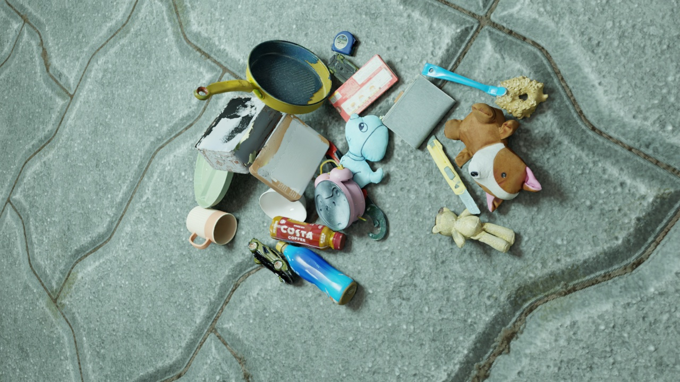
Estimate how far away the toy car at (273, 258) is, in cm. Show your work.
Edges: (248, 243), (297, 279)
Physical size across the line of sight ≈ 14.7 cm
Size in pixels = √((297 - 248)² + (279 - 243)²) = 61 px
Focal length ≈ 490 px
Depth = focal length × physical size / size in pixels = 490 × 14.7 / 61 = 118.1 cm
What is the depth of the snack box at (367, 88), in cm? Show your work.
Edges: (336, 109), (388, 65)
Physical size across the line of sight ≈ 15.5 cm
Size in pixels = √((388 - 336)² + (109 - 65)²) = 68 px
Depth = focal length × physical size / size in pixels = 490 × 15.5 / 68 = 111.7 cm
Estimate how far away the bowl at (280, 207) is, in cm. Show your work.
Edges: (258, 200), (306, 212)
Physical size across the line of sight ≈ 11.7 cm
Size in pixels = √((306 - 258)² + (212 - 200)²) = 49 px
Depth = focal length × physical size / size in pixels = 490 × 11.7 / 49 = 117.0 cm
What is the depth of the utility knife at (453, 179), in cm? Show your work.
Edges: (429, 138), (473, 214)
Physical size across the line of sight ≈ 17.9 cm
Size in pixels = √((473 - 429)² + (214 - 138)²) = 88 px
Depth = focal length × physical size / size in pixels = 490 × 17.9 / 88 = 99.7 cm
